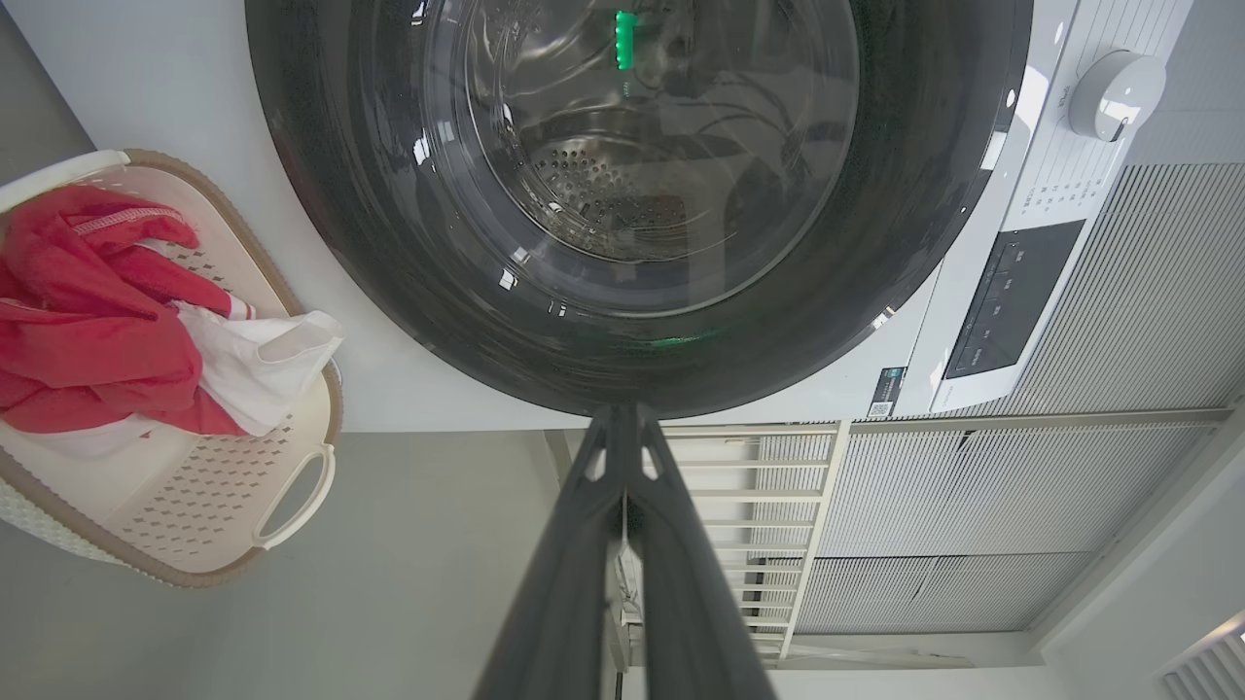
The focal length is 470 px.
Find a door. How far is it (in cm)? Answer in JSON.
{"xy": [370, 242], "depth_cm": 36.9}
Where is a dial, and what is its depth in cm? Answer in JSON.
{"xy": [1118, 92], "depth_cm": 30.6}
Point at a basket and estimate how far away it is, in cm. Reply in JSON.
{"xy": [147, 507], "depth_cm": 40.6}
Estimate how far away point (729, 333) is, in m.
0.413
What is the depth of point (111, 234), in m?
0.328
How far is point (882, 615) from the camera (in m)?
2.609
